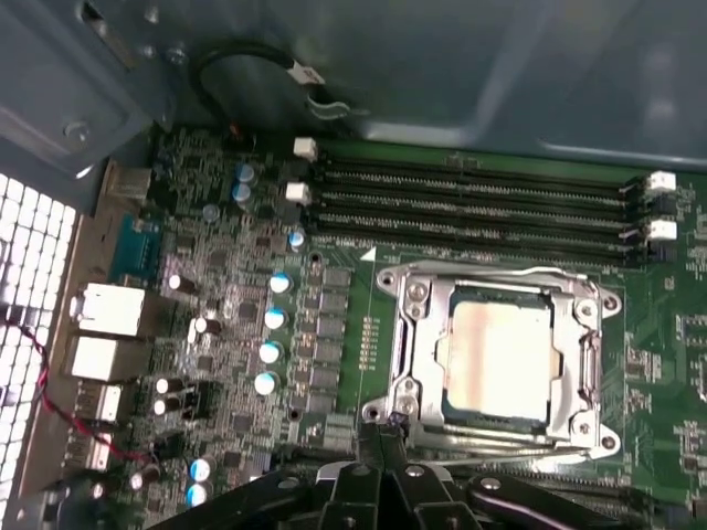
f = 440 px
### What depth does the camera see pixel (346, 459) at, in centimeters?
17.6

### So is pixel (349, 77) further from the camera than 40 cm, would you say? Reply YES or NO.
NO

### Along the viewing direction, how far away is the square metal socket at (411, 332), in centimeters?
18.1

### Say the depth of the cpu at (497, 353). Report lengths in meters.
0.175

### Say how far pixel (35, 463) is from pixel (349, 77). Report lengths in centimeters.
17.8

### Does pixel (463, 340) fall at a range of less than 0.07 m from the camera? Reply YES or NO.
NO

